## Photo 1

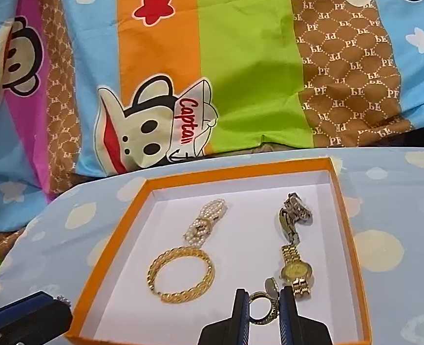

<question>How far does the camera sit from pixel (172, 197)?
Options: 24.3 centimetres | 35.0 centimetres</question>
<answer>35.0 centimetres</answer>
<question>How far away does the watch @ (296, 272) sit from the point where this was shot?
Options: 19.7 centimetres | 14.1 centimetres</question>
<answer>19.7 centimetres</answer>
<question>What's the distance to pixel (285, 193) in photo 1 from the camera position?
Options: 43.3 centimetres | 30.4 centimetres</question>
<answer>30.4 centimetres</answer>
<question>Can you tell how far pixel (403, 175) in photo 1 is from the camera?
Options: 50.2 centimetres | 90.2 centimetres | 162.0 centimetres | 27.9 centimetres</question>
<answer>27.9 centimetres</answer>
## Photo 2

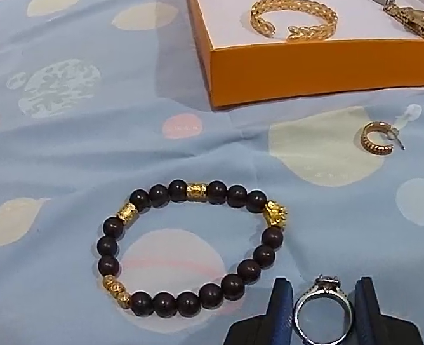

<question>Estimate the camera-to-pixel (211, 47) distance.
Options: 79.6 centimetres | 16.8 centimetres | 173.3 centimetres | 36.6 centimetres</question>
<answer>16.8 centimetres</answer>
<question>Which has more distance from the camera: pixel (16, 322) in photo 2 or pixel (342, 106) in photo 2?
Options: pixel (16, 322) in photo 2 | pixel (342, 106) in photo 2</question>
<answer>pixel (342, 106) in photo 2</answer>
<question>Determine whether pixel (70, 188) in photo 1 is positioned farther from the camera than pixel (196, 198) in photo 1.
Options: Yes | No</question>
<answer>Yes</answer>
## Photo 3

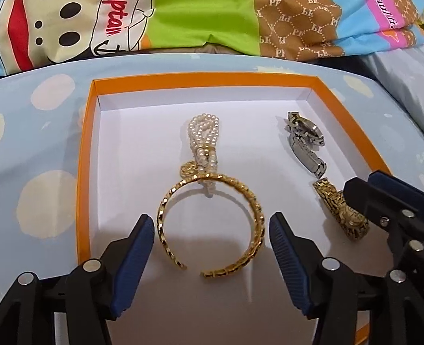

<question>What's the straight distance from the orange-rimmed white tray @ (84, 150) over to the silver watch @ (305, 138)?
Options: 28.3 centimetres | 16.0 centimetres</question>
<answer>16.0 centimetres</answer>
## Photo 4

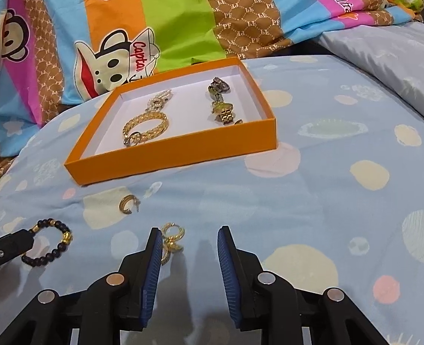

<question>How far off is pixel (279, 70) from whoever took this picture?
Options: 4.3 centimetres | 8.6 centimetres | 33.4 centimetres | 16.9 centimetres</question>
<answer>33.4 centimetres</answer>
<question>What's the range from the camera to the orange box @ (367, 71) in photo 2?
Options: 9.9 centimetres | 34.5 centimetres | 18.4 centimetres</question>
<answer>18.4 centimetres</answer>
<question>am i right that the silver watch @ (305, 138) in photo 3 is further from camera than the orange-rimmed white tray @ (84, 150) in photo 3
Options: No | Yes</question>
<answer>Yes</answer>
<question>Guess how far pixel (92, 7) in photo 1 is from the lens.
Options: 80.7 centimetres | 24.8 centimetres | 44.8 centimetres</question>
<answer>44.8 centimetres</answer>
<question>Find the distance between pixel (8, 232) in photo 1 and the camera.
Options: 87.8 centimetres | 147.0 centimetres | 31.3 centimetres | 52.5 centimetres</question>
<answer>52.5 centimetres</answer>
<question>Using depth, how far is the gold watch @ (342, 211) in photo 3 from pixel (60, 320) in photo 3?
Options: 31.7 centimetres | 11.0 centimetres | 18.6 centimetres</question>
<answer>18.6 centimetres</answer>
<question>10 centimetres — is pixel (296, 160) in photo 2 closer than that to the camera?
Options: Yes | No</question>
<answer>No</answer>
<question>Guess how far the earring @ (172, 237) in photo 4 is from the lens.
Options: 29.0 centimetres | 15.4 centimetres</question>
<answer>15.4 centimetres</answer>
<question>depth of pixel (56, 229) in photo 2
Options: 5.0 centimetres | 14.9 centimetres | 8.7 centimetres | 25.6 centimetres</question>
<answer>14.9 centimetres</answer>
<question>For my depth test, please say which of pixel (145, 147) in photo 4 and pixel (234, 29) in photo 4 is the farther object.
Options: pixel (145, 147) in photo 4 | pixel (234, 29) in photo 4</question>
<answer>pixel (234, 29) in photo 4</answer>
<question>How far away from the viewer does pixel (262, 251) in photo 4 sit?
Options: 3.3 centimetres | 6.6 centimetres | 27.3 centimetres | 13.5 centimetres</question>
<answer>13.5 centimetres</answer>
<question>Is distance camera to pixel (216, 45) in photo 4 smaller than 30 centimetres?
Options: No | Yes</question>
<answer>No</answer>
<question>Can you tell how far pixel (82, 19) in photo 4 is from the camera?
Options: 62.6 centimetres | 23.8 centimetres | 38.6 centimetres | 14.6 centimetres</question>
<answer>38.6 centimetres</answer>
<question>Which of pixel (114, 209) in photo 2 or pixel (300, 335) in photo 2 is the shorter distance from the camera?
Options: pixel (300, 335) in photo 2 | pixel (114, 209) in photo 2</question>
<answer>pixel (300, 335) in photo 2</answer>
